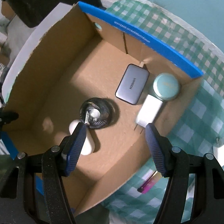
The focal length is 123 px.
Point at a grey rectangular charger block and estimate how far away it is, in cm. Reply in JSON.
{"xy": [132, 89], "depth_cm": 20.7}
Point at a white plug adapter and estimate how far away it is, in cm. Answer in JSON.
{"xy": [150, 111], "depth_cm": 18.9}
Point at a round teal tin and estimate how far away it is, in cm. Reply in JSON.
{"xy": [166, 86], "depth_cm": 17.5}
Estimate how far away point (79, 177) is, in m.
0.24
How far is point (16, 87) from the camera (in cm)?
16.7
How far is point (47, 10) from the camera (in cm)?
56.4
